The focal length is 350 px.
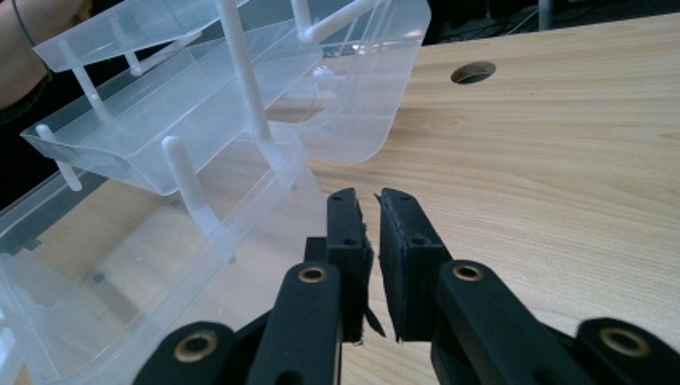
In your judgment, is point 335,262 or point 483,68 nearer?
point 335,262

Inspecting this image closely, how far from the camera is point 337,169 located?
369mm

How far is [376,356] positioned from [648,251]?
169 mm

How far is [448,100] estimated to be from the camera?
15.10 inches

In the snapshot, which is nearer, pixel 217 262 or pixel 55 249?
pixel 217 262

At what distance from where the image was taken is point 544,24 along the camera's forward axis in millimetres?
1452

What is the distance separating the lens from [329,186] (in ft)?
1.161

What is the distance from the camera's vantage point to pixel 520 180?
26.8 centimetres

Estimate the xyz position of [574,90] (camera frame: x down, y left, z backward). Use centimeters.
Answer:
(-9.3, -21.5, -31.6)

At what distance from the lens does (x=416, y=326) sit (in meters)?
0.079

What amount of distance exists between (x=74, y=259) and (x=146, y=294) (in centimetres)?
13.8

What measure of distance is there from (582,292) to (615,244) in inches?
1.56

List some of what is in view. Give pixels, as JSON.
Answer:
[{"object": "raised trays", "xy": [199, 97]}]

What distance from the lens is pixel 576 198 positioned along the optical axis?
0.785ft

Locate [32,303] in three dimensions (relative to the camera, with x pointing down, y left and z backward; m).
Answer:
(0.082, 0.224, -0.254)

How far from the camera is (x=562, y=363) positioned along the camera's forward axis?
0.157 feet

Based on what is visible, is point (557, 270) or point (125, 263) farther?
point (125, 263)

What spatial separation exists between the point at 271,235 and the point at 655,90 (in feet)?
1.058
